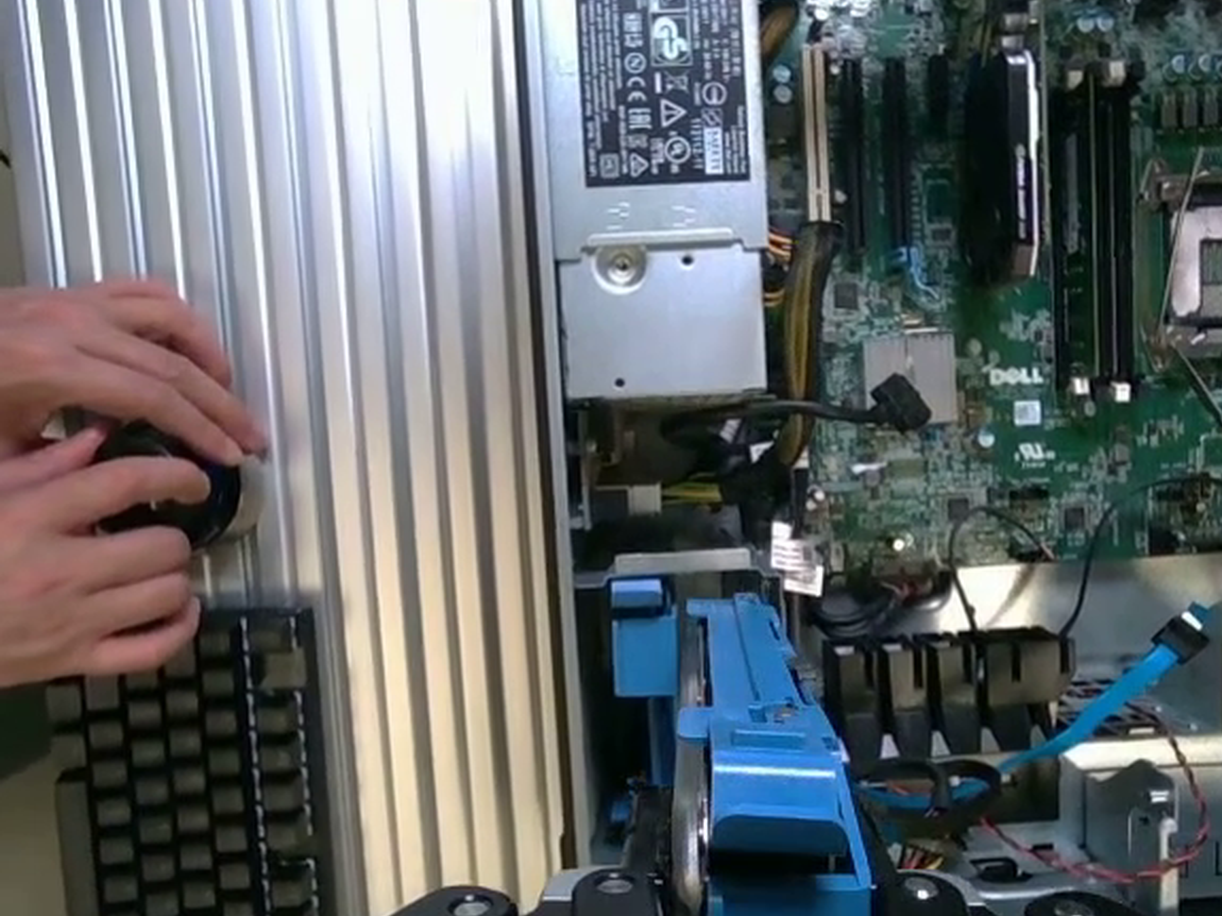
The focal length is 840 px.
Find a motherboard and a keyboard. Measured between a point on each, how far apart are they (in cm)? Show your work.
Motherboard: at (1093, 185), depth: about 39.5 cm
Keyboard: at (192, 819), depth: about 40.1 cm
Offset in the image plane: about 52.9 cm
Depth offset = 40.1 - 39.5 = 0.6 cm
Straight-line distance = sqrt(offset in the image plane^2 + depth offset^2) = sqrt(52.9^2 + 0.6^2) = 52.9 cm
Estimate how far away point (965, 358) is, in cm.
41.0
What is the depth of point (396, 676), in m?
0.44
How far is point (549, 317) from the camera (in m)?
0.26
